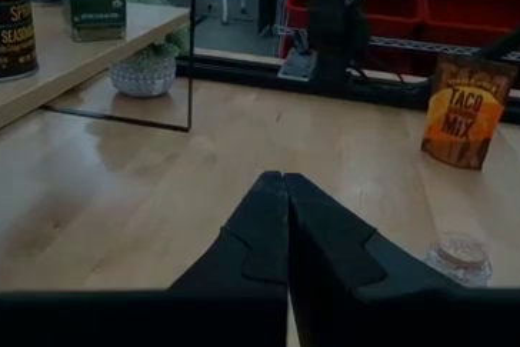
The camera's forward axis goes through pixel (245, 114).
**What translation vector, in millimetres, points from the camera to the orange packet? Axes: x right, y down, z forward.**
(247, -36, 493)

